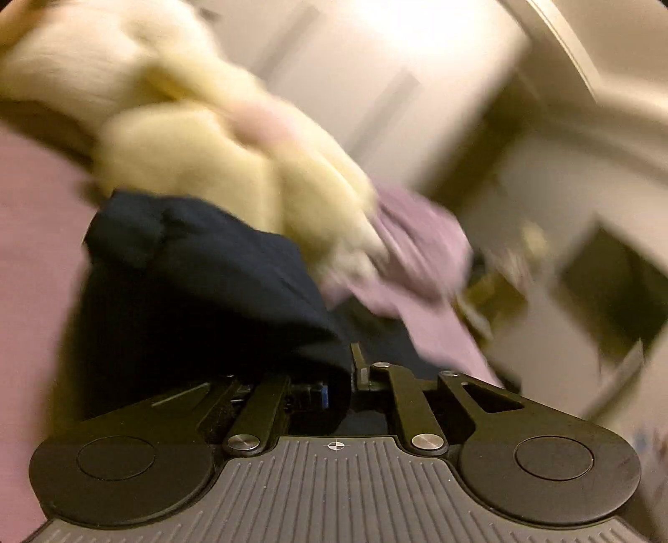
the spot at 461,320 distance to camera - 7.0 feet
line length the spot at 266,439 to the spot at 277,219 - 1.3 feet
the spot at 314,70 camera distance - 5.4 feet
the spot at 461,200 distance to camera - 10.6 feet
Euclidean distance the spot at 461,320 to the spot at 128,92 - 7.4 feet
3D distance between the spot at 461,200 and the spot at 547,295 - 5.4 feet
